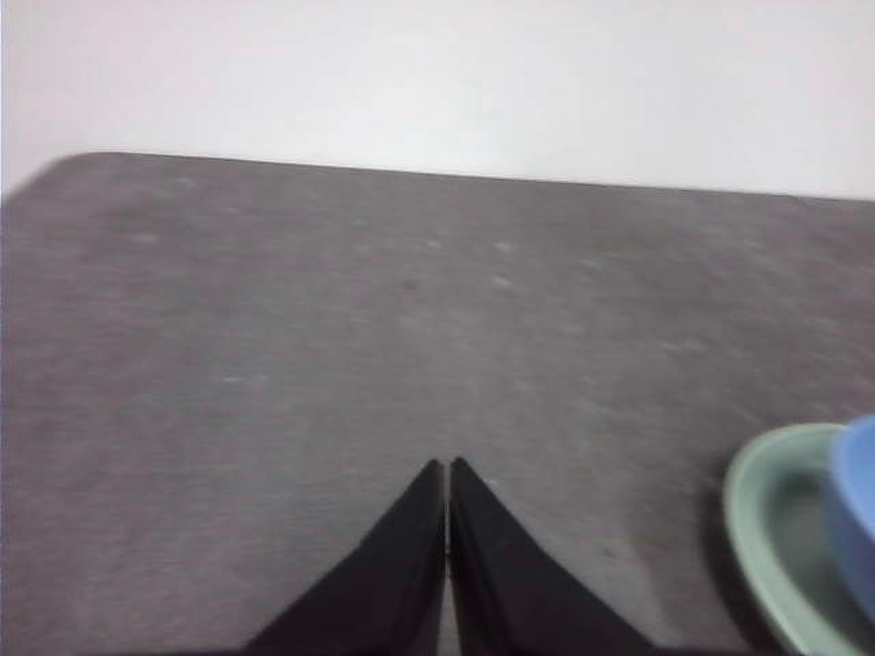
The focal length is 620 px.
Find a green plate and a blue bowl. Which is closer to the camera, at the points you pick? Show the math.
Green plate: at (773, 499), depth ≈ 32.1 cm
Blue bowl: at (852, 468), depth ≈ 27.8 cm
Depths: 27.8 < 32.1
Answer: blue bowl
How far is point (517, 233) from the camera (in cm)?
59.9
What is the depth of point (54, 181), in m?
0.584
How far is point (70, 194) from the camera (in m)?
0.563
